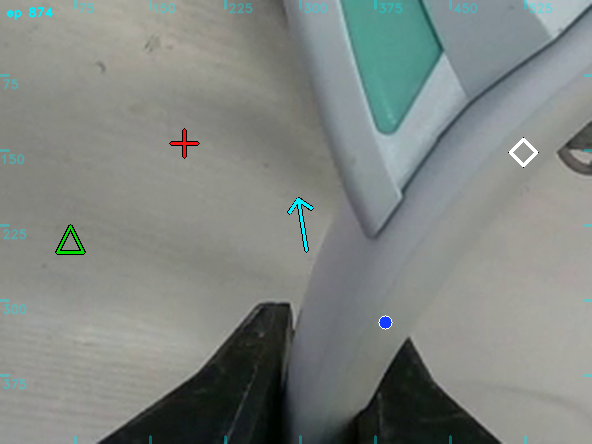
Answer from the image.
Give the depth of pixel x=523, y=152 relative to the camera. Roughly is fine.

8 cm

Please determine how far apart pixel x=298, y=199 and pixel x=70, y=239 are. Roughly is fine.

8 cm

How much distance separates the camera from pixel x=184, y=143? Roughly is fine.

32 cm

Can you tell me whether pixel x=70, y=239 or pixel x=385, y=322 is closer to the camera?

pixel x=385, y=322

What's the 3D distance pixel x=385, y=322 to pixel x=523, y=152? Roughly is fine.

2 cm

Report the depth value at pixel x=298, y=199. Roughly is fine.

34 cm

